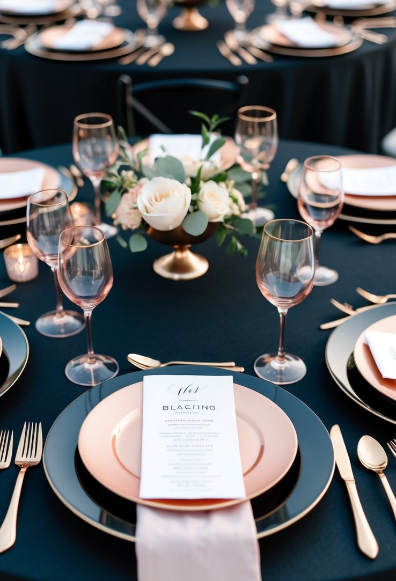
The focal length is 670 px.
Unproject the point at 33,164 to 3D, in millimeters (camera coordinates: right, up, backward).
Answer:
(-468, 356, -1894)

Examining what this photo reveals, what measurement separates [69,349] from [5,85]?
2001 millimetres

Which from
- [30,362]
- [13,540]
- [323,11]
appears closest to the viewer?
[13,540]

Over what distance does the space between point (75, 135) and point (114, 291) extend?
1.43ft

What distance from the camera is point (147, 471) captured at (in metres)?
0.92

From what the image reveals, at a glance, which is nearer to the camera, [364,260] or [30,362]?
[30,362]

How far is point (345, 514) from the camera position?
0.93 m

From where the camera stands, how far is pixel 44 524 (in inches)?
35.6

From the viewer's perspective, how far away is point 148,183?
1302 millimetres

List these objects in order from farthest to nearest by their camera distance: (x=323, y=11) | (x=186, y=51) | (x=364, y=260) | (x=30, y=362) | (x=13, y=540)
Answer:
(x=323, y=11)
(x=186, y=51)
(x=364, y=260)
(x=30, y=362)
(x=13, y=540)

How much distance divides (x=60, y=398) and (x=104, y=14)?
279 centimetres

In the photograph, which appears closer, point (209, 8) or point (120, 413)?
point (120, 413)

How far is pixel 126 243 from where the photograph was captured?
1.66m

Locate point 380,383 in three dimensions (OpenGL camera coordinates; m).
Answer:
(0.31, -0.16, -1.12)

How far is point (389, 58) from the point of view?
3016 mm

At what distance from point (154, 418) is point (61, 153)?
1.26 m

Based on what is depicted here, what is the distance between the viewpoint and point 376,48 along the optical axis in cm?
290

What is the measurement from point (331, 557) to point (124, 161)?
117 centimetres

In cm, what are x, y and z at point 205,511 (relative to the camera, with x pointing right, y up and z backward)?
(1, -29, -87)

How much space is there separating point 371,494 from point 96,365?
53 centimetres

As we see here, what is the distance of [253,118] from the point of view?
1723 mm

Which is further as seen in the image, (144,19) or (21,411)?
(144,19)

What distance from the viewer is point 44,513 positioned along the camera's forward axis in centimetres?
92
